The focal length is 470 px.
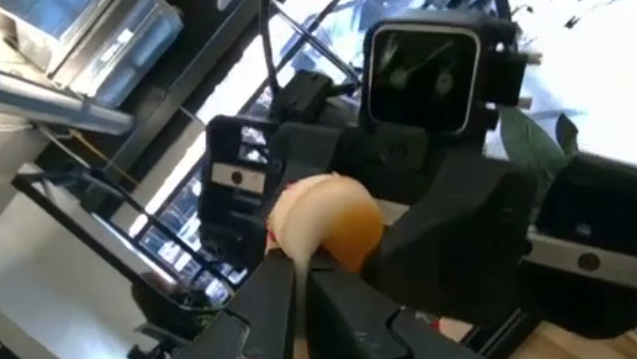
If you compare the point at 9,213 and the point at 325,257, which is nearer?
the point at 325,257

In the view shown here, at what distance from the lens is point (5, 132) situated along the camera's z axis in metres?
3.908

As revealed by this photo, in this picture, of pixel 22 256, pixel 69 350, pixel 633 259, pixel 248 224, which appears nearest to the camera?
pixel 633 259

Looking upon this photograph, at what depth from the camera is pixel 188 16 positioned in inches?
168.95

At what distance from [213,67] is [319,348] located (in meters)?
4.536

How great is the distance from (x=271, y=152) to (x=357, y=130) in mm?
39

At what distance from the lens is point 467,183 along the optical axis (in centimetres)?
16.4

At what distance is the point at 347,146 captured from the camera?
208mm

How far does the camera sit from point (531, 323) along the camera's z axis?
0.631 meters

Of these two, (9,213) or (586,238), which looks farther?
(9,213)

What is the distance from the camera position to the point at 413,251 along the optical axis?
132 mm

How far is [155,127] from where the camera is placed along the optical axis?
4.400 m

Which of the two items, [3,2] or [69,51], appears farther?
[69,51]

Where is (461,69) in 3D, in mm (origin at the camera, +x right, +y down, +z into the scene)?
(55, -43, 196)

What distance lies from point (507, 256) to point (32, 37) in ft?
12.179

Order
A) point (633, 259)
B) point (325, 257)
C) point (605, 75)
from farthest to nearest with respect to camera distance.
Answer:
point (605, 75), point (633, 259), point (325, 257)

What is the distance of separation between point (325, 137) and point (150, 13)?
13.624ft

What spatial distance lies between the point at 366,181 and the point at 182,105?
14.572 ft

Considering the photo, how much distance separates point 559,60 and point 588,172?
13.330 ft

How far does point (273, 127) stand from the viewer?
216mm

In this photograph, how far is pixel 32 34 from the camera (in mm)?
3083

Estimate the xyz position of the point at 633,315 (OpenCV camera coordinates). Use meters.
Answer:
(0.107, 0.047, 0.175)

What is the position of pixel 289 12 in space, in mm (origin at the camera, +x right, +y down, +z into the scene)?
(-284, -1556, 4478)
